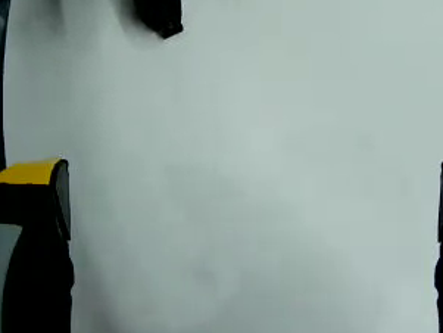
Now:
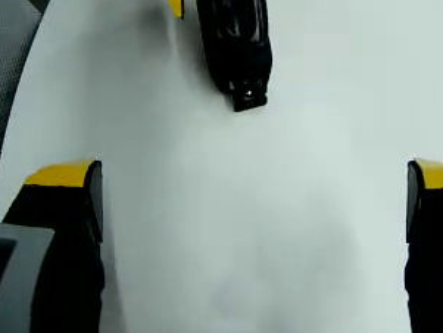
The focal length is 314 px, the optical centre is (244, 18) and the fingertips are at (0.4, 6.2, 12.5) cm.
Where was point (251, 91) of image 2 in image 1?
[171, 22]
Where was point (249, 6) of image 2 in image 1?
out of view
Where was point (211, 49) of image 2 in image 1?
[139, 0]
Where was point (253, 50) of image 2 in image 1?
out of view
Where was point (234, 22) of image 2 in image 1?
out of view
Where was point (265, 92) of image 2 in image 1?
[180, 21]
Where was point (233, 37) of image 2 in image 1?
out of view
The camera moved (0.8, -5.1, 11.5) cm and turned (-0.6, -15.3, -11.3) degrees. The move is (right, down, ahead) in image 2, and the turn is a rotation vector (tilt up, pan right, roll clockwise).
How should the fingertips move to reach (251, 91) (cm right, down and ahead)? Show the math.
Match in image 1: (171, 22)
Lens distortion: small
Without the rotation = (171, 22) rotated by (0.6, 15.3, 11.3) degrees = (257, 13)
Parallax in y = 13 - 91 = -78 px
Pixels from centre = 13 - 18 = -5 px
Depth = (focal length * move down - pixels from centre * move ahead) / parallax = (314 * (-5.1) - (-5) * 11.5) / (-78) = (-1601.4 - (-57.5)) / (-78) = -1543.9 / (-78) = 19.8 cm
Right of the camera = (x - centre x) * depth / focal length = (251 - 244) * 19.8 / 314 = 0.4 cm
Down from the camera = (y - centre y) * depth / focal length = (91 - 18) * 19.8 / 314 = 4.6 cm
From the fingertips = (right, down, depth) - fingertips = (0.4, 4.6, 19.8) - (0.4, 6.2, 12.5) = (0.0, -1.6, 7.3) cm
Would the fingertips close on that exact spot? no
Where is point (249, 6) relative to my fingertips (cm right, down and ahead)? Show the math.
Match in image 1: out of view, so can't triangulate
Estimated depth: about 18.6 cm
Right of the camera = (x - centre x) * depth / focal length = (249 - 244) * 18.6 / 314 = 0.3 cm
Down from the camera = (y - centre y) * depth / focal length = (6 - 18) * 18.6 / 314 = -0.7 cm
From the fingertips = (right, down, depth) - fingertips = (0.3, -0.7, 18.6) - (0.4, 6.2, 12.5) = (-0.1, -6.9, 6.1) cm
Would the fingertips close on that exact spot? no
